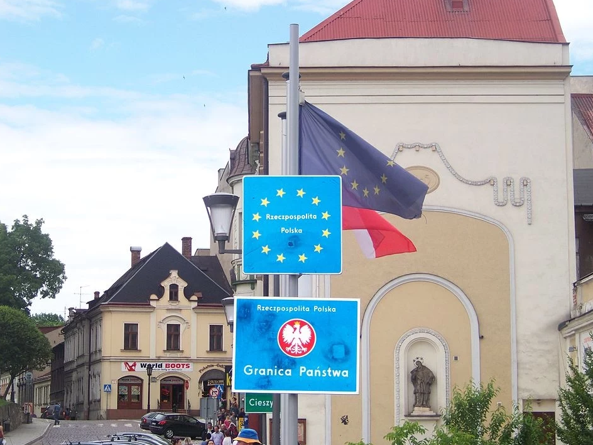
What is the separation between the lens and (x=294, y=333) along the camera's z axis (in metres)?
7.83

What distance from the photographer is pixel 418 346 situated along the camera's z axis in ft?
100

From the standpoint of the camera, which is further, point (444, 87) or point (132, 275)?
point (132, 275)

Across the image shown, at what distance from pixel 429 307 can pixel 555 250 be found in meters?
4.44

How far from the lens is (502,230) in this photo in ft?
101

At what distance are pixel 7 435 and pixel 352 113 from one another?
97.1ft

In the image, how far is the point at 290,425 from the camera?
27.8ft

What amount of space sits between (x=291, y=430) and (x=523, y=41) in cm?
2537

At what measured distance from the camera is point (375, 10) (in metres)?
34.0

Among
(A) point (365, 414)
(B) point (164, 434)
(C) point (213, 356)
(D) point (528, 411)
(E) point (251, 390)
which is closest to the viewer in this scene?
(E) point (251, 390)

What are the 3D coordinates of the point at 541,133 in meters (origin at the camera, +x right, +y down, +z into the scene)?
(7.92, -2.87, 31.14)

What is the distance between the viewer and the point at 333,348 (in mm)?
7768

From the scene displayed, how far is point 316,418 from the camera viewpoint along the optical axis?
2985 cm

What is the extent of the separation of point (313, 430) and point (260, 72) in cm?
1195

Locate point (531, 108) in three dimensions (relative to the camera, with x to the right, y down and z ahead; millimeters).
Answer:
(7628, -3697, 31281)

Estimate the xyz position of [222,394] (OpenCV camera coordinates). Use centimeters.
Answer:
(-490, 1140, 6399)

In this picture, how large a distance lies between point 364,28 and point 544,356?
492 inches

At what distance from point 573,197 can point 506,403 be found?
727 centimetres

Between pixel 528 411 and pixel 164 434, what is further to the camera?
pixel 164 434

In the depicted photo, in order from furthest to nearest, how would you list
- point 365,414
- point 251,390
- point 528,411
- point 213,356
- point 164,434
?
point 213,356 > point 164,434 > point 365,414 > point 528,411 > point 251,390

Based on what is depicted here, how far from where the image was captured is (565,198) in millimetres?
30839

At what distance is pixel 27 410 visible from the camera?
6968cm

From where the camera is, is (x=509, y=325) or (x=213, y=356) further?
(x=213, y=356)
